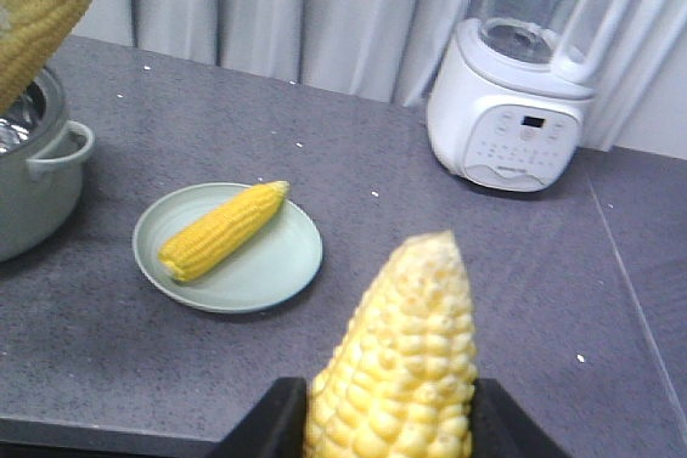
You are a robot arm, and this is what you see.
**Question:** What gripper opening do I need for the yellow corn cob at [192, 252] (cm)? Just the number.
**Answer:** 4.7

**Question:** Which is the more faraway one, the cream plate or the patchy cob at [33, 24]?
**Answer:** cream plate

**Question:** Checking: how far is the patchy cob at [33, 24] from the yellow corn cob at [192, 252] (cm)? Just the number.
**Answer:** 31.8

